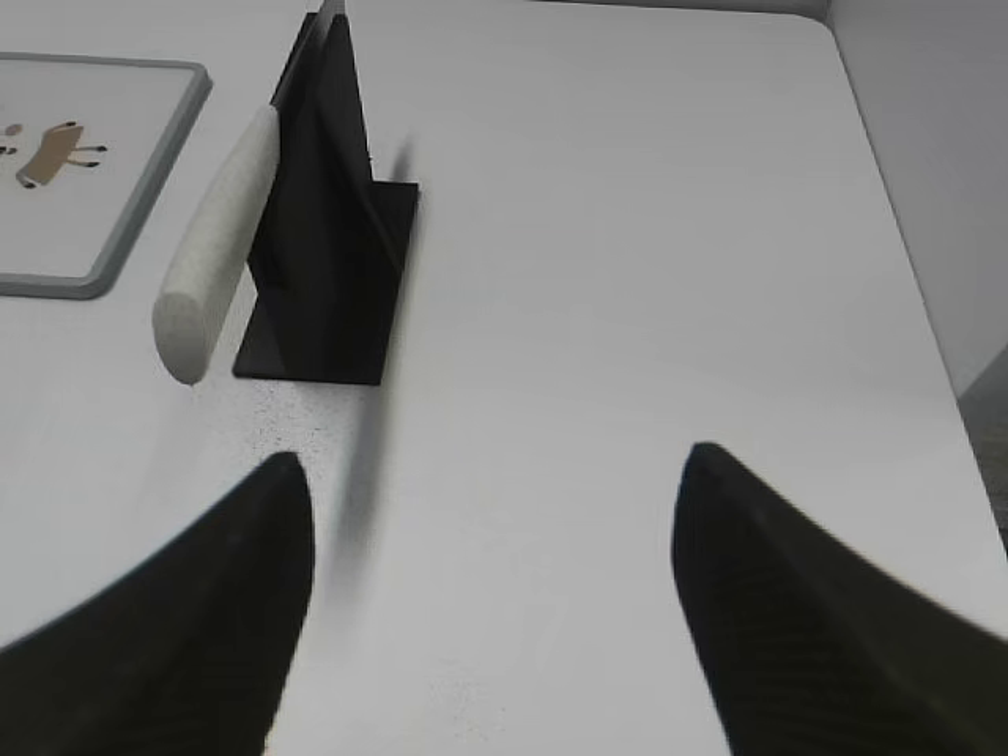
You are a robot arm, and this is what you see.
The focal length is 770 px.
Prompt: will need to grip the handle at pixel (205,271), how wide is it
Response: 0.9 in

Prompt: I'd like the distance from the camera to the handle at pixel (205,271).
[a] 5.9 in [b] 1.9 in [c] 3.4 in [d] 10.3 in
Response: [d] 10.3 in

